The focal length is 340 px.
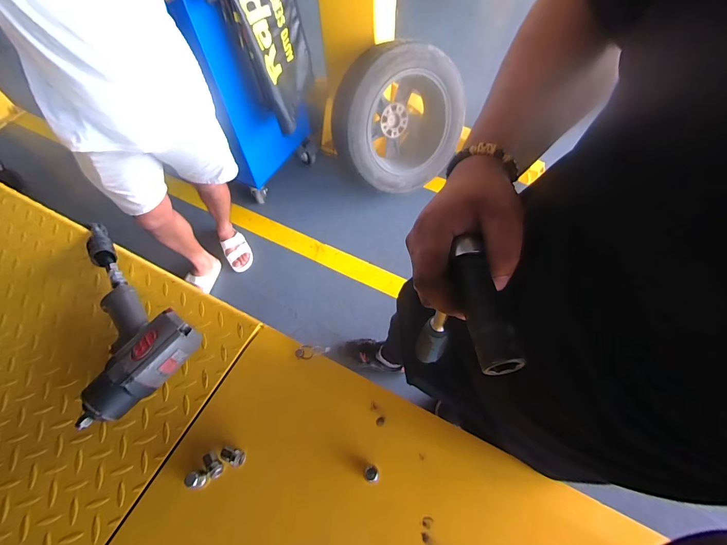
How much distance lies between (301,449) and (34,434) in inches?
15.08

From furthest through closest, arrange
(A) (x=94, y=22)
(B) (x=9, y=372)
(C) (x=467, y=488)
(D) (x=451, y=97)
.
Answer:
(D) (x=451, y=97)
(A) (x=94, y=22)
(B) (x=9, y=372)
(C) (x=467, y=488)

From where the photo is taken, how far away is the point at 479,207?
0.781ft

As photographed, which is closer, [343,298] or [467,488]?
[467,488]

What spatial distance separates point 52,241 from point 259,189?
1053 millimetres

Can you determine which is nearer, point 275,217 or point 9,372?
point 9,372

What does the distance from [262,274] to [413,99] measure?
1.197 meters

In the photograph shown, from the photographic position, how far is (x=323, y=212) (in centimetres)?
170.7

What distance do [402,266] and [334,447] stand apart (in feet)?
3.667

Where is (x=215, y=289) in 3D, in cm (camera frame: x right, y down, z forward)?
(-63.8, 7.4, 146.3)

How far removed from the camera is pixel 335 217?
1.693 meters

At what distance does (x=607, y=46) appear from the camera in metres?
0.286

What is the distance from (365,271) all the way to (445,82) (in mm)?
887

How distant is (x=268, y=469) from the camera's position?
471 mm

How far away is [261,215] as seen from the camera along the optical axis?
1694 millimetres

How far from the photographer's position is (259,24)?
106.6 cm

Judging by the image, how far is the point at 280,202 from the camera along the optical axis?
1725 millimetres

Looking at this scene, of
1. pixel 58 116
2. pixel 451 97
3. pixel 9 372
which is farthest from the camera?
pixel 451 97

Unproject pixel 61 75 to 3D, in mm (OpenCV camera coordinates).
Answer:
(-655, -427, 735)

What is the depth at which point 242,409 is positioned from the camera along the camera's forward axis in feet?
1.989

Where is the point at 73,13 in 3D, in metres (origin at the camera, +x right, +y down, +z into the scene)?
(-0.569, -0.511, 0.666)

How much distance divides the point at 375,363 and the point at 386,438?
29.18 inches

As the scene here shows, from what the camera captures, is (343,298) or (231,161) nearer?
(231,161)
